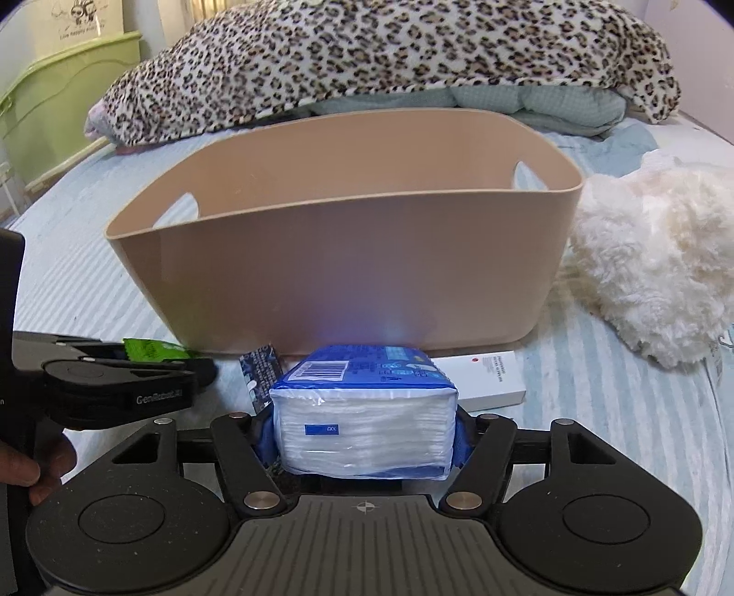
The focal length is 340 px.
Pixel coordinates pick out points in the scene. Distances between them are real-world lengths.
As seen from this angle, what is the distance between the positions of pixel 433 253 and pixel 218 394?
0.165 m

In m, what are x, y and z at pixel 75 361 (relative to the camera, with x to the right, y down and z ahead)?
(-0.149, 0.020, 0.129)

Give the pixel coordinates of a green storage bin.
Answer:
(59,105)

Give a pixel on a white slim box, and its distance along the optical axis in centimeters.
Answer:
(486, 380), 19.1 centimeters

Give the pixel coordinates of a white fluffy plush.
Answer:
(651, 275)

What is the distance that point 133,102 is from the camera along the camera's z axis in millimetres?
618

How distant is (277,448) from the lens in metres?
0.105

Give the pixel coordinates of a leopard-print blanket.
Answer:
[390,59]

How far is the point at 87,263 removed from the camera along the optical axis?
35.4 cm

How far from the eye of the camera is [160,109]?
0.631 metres

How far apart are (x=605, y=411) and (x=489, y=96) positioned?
63.3cm

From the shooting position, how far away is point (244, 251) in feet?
0.511

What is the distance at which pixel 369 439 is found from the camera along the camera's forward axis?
0.333ft

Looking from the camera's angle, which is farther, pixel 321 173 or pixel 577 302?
pixel 321 173

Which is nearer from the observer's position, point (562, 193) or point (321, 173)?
point (562, 193)

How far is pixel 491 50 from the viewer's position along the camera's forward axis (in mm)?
445

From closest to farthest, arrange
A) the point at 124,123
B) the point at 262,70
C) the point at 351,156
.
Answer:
1. the point at 351,156
2. the point at 262,70
3. the point at 124,123

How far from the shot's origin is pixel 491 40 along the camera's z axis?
43.0 centimetres

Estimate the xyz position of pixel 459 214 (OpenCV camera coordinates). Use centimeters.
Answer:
(4.0, -4.6, 13.7)

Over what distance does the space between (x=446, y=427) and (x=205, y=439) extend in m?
0.071

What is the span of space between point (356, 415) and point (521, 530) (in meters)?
0.062
